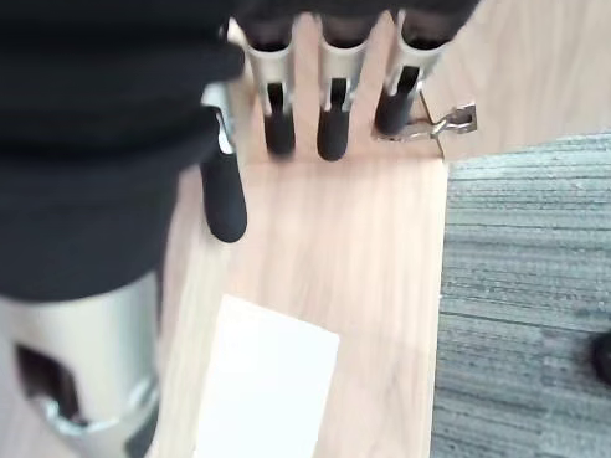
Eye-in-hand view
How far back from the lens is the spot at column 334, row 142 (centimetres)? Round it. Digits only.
17
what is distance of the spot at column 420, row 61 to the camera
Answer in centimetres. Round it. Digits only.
13
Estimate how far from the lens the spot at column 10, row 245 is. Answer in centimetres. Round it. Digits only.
5
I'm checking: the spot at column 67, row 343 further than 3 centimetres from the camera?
yes
